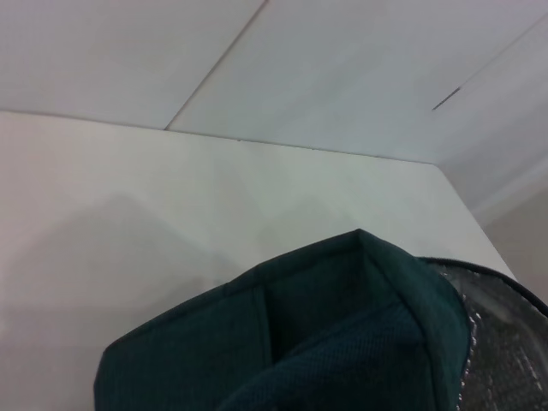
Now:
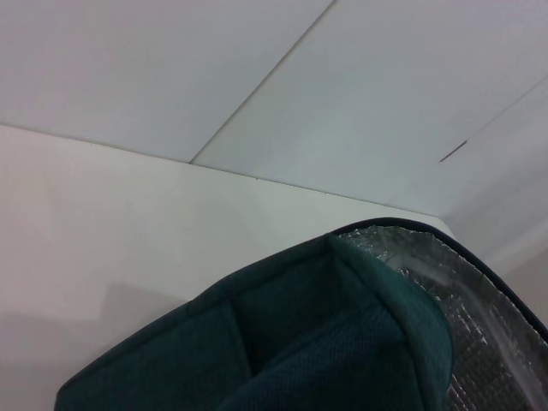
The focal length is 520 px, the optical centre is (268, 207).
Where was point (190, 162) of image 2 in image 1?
[166, 128]
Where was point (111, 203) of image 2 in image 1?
[81, 180]
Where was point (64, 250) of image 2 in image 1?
[31, 234]
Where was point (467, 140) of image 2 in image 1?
[460, 87]
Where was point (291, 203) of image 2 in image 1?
[276, 163]
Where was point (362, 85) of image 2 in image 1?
[343, 38]
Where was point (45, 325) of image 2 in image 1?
[14, 315]
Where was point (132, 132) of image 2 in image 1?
[99, 102]
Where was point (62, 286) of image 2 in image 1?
[30, 272]
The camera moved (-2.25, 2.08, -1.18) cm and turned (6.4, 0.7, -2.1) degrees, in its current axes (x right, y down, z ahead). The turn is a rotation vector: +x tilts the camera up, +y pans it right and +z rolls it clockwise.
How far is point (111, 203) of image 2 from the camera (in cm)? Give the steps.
Match in image 1: (81, 180)
Lens distortion: small
Without the rotation = (81, 180) rotated by (-6.4, -0.7, 2.1) degrees = (74, 231)
Disparity in x = 74 - 111 = -37 px
Pixels from centre = 74 - 268 = -194 px
Depth = (focal length * move right - pixels from centre * move ahead) / disparity = (520 * (-2.25) - (-194) * (-1.18)) / (-37) = (-1170 - 228.92) / (-37) = -1398.92 / (-37) = 37.8 cm
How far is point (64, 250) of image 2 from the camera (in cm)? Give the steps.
Match in image 1: (31, 234)
Lens distortion: small
Without the rotation = (31, 234) rotated by (-6.4, -0.7, 2.1) degrees = (19, 284)
Disparity in x = 19 - 64 = -45 px
Pixels from centre = 19 - 268 = -249 px
Depth = (focal length * move right - pixels from centre * move ahead) / disparity = (520 * (-2.25) - (-249) * (-1.18)) / (-45) = (-1170 - 293.82) / (-45) = -1463.82 / (-45) = 32.5 cm
